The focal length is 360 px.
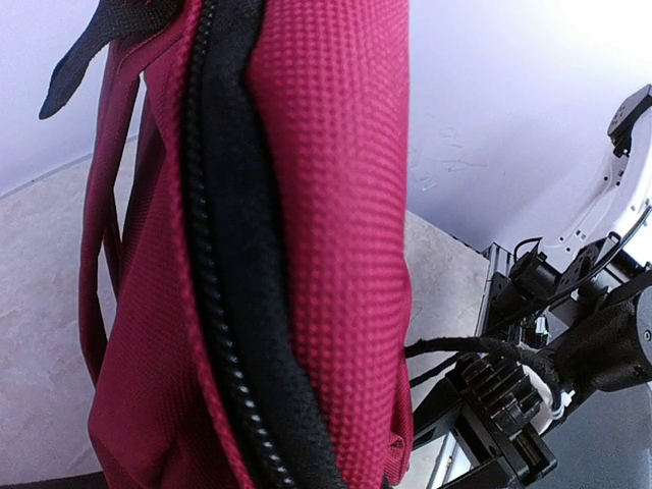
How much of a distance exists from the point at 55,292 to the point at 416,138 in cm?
69.4

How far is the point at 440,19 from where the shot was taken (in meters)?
0.569

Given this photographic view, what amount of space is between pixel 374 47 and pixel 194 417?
7.5 cm

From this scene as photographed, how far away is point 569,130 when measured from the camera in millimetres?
558

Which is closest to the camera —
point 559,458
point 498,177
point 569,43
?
point 559,458

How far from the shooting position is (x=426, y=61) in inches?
24.57

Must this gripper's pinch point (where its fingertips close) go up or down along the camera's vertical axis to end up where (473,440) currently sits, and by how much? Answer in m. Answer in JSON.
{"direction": "down", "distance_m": 0.069}

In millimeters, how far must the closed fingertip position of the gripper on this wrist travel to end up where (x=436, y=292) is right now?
499

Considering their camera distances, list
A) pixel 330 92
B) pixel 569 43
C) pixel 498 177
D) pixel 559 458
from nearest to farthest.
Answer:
pixel 330 92 < pixel 559 458 < pixel 569 43 < pixel 498 177

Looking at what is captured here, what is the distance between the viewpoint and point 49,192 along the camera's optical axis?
44.6cm

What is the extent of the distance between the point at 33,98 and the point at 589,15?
94.6 centimetres

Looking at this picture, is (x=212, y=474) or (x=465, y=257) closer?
(x=212, y=474)

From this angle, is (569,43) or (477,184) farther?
(477,184)

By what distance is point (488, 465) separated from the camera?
164 mm

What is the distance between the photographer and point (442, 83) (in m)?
0.633

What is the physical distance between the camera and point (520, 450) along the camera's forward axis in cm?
16.7

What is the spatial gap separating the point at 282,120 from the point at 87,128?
67.4 centimetres

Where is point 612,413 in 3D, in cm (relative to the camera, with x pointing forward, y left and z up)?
(45.8, -52.0, -30.5)

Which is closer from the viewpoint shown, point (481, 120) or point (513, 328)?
point (513, 328)

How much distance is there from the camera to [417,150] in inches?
28.86

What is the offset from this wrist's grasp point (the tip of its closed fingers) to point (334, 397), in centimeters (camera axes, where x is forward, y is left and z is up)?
(-4.4, 0.0, 2.8)

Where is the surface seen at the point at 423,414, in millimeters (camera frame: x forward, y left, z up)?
(201, -60, -105)

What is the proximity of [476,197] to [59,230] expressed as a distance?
76.4cm

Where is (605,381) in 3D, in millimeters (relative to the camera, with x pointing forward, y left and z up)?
(181, -189, -93)

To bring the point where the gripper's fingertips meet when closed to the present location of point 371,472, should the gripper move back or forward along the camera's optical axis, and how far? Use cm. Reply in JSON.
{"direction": "back", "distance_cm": 4.2}

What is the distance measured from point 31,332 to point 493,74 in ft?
2.681

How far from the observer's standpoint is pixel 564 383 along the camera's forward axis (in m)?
0.191
